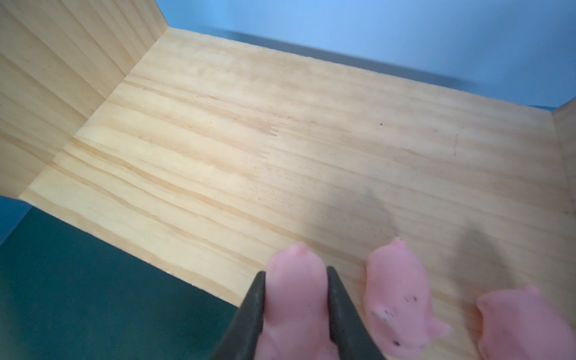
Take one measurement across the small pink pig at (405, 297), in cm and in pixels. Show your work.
Physical size ≈ 3.3 cm
Edges: (365, 315), (430, 287)
Apparent size = √((430 - 365)² + (315 - 287)²) = 71 px
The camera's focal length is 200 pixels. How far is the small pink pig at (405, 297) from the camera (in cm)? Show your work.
Depth = focal length × physical size / apparent size = 200 × 3.3 / 71 = 9.3 cm
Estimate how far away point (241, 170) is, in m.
0.15
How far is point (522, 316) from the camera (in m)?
0.09
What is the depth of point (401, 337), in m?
0.09
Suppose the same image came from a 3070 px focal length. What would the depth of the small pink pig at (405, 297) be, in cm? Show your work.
Depth = focal length × physical size / apparent size = 3070 × 3.3 / 71 = 142.7 cm
